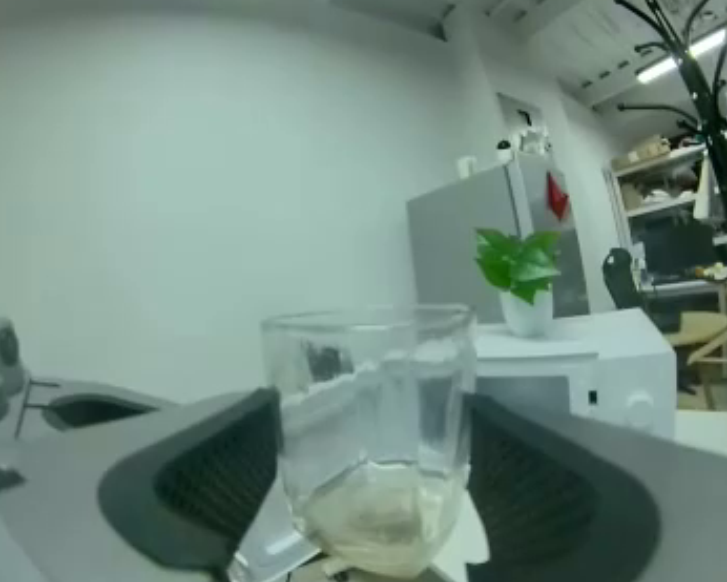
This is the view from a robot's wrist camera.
i need the depth for the cup at (364, 421)
Round it.
Looks like 9 cm.

i need the depth for the surface at (662, 118)
Round it.
Looks like 221 cm.

i need the depth for the surface at (528, 358)
Round it.
Looks like 43 cm.

